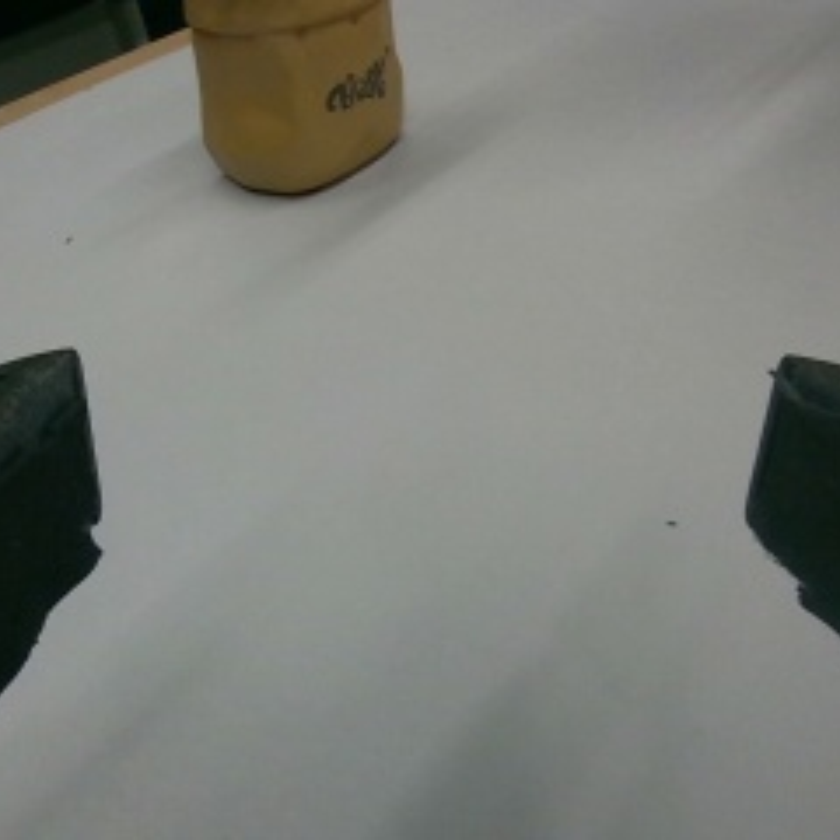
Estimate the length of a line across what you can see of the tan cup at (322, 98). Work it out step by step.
True size ≈ 7.8 cm
Opposite edges: (201, 98), (400, 98)
Apparent size = 400 − 201 = 199 px
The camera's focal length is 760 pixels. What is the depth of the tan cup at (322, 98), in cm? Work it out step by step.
Distance = focal length × true size ÷ apparent size = 760 × 7.8 ÷ 199 = 29.8 cm
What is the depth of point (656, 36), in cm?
37.3
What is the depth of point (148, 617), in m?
0.165
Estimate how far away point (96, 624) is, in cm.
16.6
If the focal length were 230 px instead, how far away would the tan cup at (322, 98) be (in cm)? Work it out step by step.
Distance = focal length × true size ÷ apparent size = 230 × 7.8 ÷ 199 = 9.0 cm
